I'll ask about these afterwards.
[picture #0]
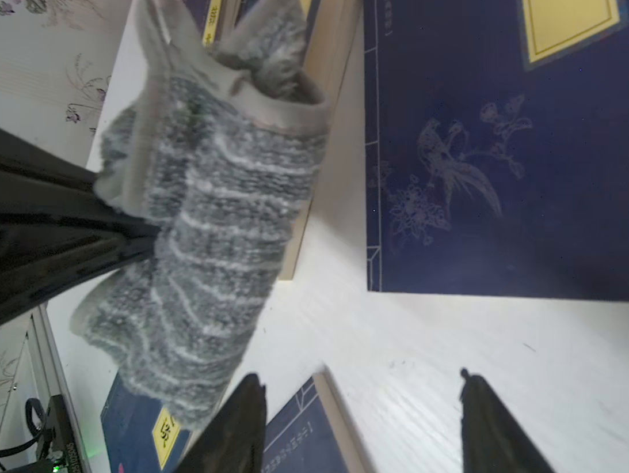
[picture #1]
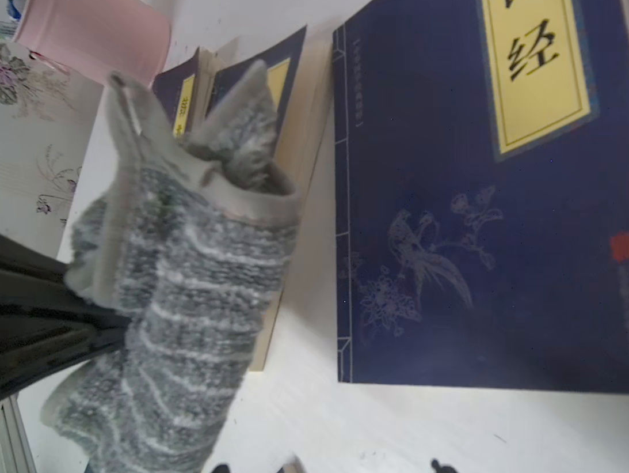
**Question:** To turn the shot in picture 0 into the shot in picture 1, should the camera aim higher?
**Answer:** Yes.

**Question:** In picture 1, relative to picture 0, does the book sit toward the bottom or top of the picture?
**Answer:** Bottom.

